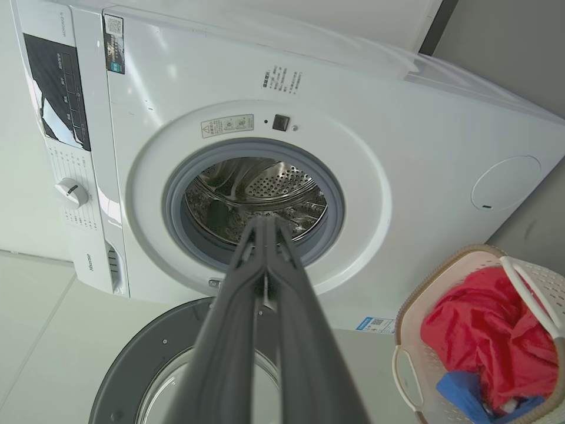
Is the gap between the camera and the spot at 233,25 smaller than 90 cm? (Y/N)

Y

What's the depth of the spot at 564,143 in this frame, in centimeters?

46

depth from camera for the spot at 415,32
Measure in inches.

34

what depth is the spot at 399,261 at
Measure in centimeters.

61

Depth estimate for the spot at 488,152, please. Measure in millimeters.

460

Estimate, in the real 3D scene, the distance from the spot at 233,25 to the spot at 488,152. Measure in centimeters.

42

